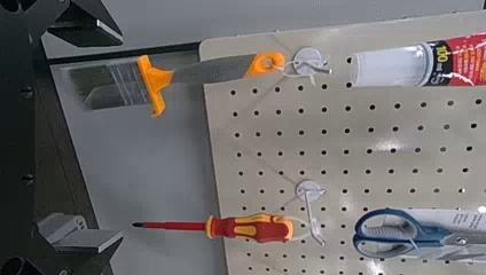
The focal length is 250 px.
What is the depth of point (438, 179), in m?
0.319
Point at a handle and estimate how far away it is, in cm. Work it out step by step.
Pixel: (261, 227)
Edges: (206, 228), (292, 228)
Size in the image = 292 - 206 = 86 px
Actual size ≈ 9.8 cm
Depth = focal length × actual size / size in the image = 250 × 9.8 / 86 = 28.5 cm
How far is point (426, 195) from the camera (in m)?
0.328
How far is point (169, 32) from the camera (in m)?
0.339
